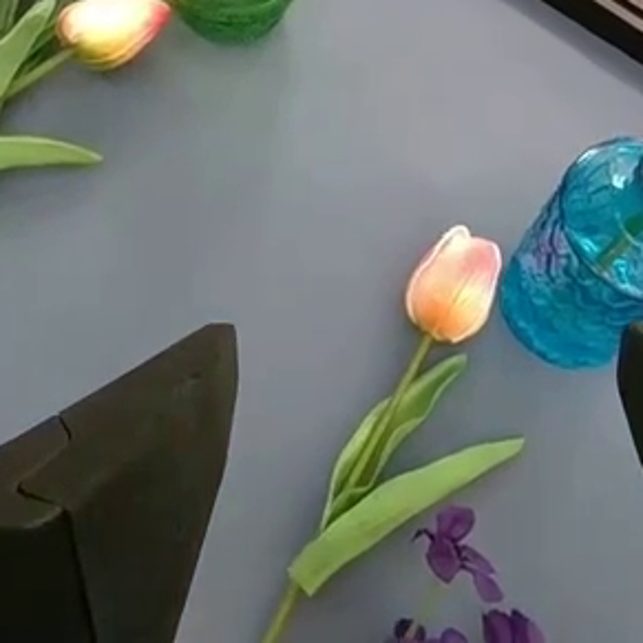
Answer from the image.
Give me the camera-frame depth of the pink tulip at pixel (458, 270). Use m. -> roughly 0.284 m
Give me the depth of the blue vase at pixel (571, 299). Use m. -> roughly 0.256 m
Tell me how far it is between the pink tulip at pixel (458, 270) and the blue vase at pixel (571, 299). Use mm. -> roughly 47 mm
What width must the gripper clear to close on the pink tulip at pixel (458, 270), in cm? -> roughly 3.2 cm
